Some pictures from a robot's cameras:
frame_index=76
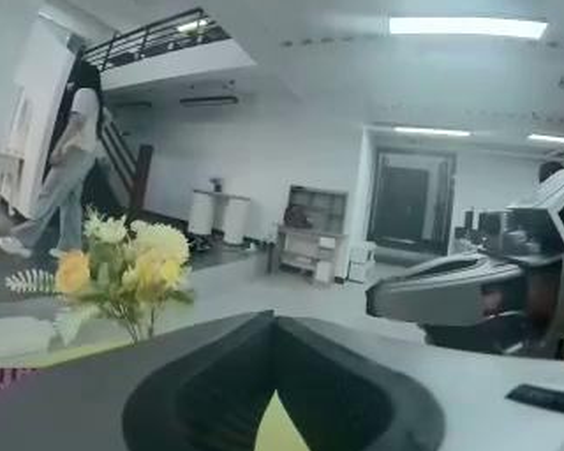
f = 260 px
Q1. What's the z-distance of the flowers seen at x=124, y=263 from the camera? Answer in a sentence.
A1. From the viewpoint of this photo, the flowers seen at x=124, y=263 are 0.28 m away.

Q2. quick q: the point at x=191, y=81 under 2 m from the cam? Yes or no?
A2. no

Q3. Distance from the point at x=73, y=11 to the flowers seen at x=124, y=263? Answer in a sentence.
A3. The point at x=73, y=11 lies at a distance from the flowers seen at x=124, y=263 of about 8.64 m.

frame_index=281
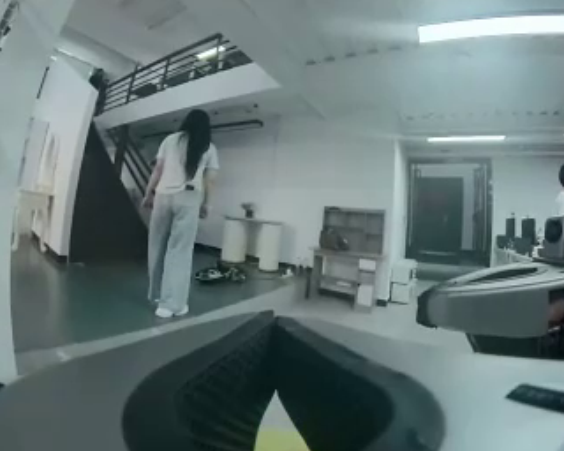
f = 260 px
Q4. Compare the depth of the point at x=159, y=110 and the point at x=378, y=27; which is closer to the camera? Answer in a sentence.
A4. Looking at the point at x=159, y=110 and the point at x=378, y=27, what sits nearer the lens is the point at x=378, y=27.

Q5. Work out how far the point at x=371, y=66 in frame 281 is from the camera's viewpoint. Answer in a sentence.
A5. In camera coordinates, the point at x=371, y=66 in frame 281 has a depth of 2.57 m.

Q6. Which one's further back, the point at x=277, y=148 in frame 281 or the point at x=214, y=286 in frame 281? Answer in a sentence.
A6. Of the point at x=277, y=148 in frame 281 and the point at x=214, y=286 in frame 281, the more remote from the camera is the point at x=277, y=148 in frame 281.

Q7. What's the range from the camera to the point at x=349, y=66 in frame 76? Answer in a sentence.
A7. From where the picture was taken, the point at x=349, y=66 in frame 76 is about 2.92 m away.

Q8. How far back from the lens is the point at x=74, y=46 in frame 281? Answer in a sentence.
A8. The depth of the point at x=74, y=46 in frame 281 is 4.97 m.

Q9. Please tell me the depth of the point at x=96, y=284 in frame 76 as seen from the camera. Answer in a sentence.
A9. In camera coordinates, the point at x=96, y=284 in frame 76 has a depth of 0.25 m.

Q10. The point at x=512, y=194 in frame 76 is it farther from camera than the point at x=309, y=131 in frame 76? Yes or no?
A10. yes

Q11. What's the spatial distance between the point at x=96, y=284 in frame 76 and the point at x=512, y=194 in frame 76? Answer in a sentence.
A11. A string stretched from the point at x=96, y=284 in frame 76 to the point at x=512, y=194 in frame 76 would measure 6.69 m.

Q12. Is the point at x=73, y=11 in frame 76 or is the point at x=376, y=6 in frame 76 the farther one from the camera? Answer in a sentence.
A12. Between the point at x=376, y=6 in frame 76 and the point at x=73, y=11 in frame 76, the one that lies farther from the camera is the point at x=73, y=11 in frame 76.

